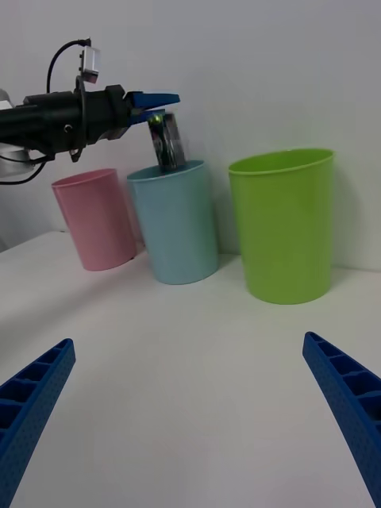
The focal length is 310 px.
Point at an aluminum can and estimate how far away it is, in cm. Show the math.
Pixel: (165, 142)
Edge pixels: (153, 145), (179, 139)
Apparent size = √((179 - 153)² + (145 - 139)²) = 27 px
Real size ≈ 4.7 cm
Depth = focal length · real size / apparent size = 310 · 4.7 / 27 = 54.0 cm
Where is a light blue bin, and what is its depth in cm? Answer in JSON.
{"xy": [177, 226], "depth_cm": 54.1}
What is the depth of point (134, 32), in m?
0.57
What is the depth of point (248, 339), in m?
0.44
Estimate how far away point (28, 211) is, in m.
1.19
